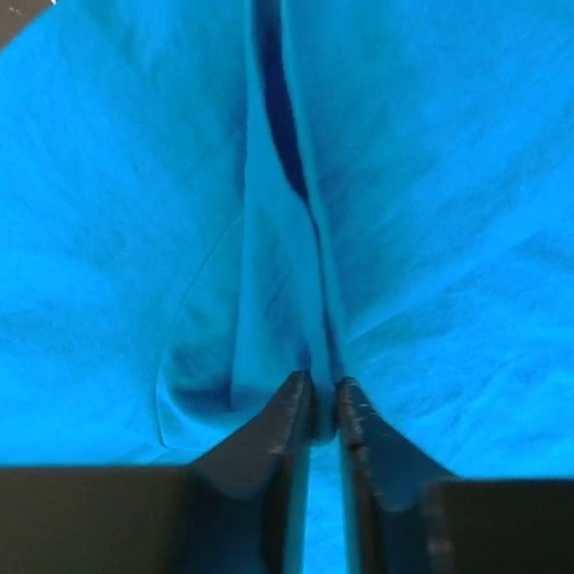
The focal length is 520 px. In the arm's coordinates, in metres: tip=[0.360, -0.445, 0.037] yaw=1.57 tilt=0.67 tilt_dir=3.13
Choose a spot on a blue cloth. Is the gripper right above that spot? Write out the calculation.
Blue cloth: pixel (525, 269)
Going straight down, the gripper lands at: (324, 377)
Error right in the picture ~ 0.061 m
Error up in the picture ~ 0.034 m
Picture right, in the arm's axes = (cos(yaw), sin(yaw)) = (cos(1.57), sin(1.57)) = (0.001, 1.000)
Picture up, in the arm's axes = (-sin(yaw), cos(yaw)) = (-1.000, 0.001)
Move = error right * picture right + error up * picture up = 0.061 * (0.001, 1.000) + 0.034 * (-1.000, 0.001) = (-0.034, 0.061) m
Target = tip + move = (0.360, -0.445) + (-0.034, 0.061) = (0.326, -0.384) m
Length of the move = sqrt((-0.034)**2 + 0.061**2) = 0.070 m
Lined up (within 0.02 m)? 0.070 >= 0.02, so no
